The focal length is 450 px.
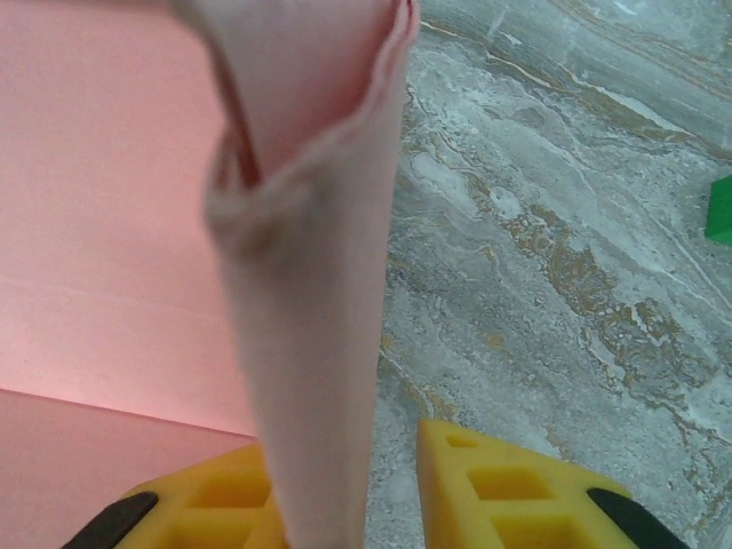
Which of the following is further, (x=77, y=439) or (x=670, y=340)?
(x=670, y=340)

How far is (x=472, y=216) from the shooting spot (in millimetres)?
209

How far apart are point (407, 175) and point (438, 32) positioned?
0.259 feet

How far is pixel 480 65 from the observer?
223 millimetres

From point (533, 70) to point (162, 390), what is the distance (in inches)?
8.99

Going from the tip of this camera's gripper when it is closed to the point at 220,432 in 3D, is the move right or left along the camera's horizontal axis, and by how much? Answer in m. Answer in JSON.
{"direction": "left", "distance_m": 0.059}

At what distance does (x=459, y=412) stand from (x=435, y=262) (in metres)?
0.067

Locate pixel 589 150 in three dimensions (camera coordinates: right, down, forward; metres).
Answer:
(0.112, -0.063, 0.223)

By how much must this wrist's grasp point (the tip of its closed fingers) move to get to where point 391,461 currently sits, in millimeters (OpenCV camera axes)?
(9, 43, 93)

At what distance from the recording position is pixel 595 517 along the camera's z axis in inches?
2.23

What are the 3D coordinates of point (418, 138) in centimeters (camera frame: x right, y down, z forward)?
(2.4, -6.5, 21.2)

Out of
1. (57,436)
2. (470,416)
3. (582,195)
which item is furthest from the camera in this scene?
(582,195)

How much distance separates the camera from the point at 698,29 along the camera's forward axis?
0.245 m

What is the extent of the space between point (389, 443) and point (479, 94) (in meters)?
0.170

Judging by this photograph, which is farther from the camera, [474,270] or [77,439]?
[474,270]

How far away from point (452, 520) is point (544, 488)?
15 mm

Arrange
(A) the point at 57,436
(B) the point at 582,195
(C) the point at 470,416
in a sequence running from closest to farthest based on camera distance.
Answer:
(A) the point at 57,436
(C) the point at 470,416
(B) the point at 582,195

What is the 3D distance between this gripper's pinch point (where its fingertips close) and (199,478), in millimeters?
37

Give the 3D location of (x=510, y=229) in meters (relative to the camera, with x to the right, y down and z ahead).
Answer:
(0.068, -0.022, 0.211)

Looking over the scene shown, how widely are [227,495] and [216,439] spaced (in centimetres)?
11.2

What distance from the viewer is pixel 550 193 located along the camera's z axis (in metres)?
0.216

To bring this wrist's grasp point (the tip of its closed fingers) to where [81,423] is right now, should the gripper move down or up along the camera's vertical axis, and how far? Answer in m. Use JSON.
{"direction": "down", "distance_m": 0.020}

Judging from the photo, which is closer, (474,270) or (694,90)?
(474,270)

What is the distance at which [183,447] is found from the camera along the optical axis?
0.171 m

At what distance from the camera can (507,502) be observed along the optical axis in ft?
0.199

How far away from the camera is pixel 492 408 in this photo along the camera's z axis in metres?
0.196

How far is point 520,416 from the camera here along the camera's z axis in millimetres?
197
